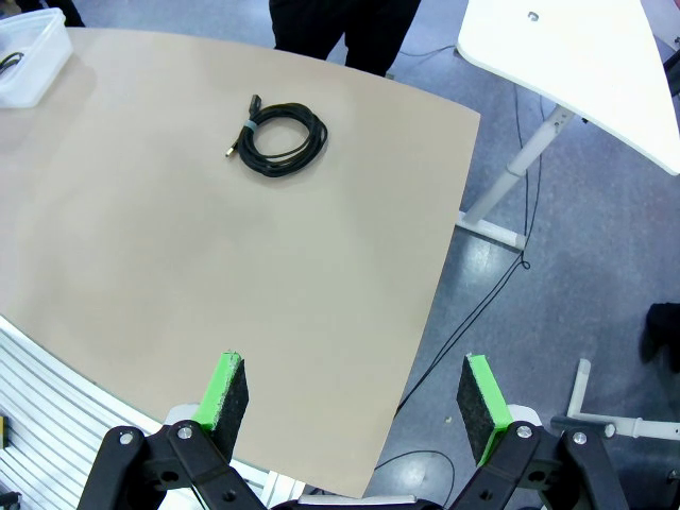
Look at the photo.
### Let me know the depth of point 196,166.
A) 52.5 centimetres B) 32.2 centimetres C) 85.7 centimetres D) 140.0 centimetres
A

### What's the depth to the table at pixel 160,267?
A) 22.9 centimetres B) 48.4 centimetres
B

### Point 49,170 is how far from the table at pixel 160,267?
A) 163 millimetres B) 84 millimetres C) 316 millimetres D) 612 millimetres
C

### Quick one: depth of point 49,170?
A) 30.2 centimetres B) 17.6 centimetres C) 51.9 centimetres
C

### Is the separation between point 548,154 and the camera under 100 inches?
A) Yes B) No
A

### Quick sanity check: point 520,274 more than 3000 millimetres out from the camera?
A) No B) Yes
A

